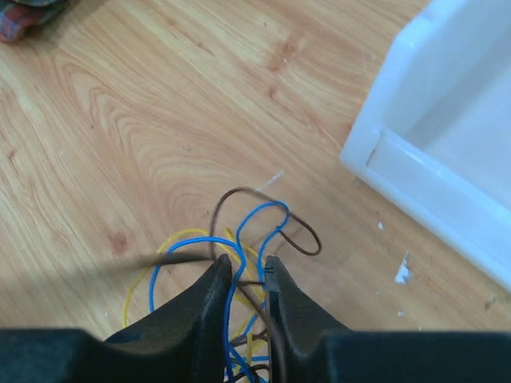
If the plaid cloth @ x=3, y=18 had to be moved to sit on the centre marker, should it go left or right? right
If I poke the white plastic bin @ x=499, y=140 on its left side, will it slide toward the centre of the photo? no
